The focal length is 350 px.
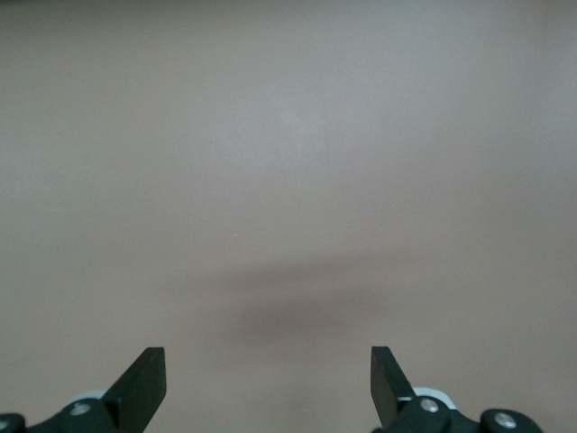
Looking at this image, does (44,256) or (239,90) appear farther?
(44,256)

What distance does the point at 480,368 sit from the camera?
61.5 cm

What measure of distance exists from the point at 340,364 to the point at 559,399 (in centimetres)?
39.4

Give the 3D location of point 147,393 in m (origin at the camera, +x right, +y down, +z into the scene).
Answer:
(-0.055, 0.066, 0.132)

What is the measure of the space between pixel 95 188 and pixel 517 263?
0.74 metres

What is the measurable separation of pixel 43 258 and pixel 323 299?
49.8cm

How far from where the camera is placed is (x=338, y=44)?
562 millimetres

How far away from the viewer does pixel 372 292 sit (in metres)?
0.60

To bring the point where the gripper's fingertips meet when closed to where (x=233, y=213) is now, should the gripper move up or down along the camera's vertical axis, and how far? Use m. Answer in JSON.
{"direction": "up", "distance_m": 0.074}

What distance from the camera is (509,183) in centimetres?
57.9

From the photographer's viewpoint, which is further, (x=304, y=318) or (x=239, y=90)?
(x=304, y=318)

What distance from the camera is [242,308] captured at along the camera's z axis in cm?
61.4

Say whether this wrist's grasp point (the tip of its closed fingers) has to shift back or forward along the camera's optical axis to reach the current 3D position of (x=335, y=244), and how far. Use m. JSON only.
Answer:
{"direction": "forward", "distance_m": 0.433}

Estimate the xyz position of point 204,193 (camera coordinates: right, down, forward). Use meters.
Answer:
(-0.148, -0.046, 0.593)

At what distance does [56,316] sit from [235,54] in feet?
1.82

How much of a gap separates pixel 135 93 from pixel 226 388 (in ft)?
1.76

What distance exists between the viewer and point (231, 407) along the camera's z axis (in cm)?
63.4

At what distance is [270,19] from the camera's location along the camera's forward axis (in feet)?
1.83

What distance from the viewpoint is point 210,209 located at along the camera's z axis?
596mm

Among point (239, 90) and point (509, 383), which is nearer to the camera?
point (239, 90)

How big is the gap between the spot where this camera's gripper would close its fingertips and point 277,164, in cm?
44.9

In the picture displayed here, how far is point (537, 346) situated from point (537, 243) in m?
0.18

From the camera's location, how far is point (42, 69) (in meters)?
0.58

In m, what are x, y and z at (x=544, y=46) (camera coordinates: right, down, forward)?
(0.405, -0.278, 0.555)

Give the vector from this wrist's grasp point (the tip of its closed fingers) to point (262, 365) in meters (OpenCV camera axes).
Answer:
(-0.041, 0.198, 0.460)
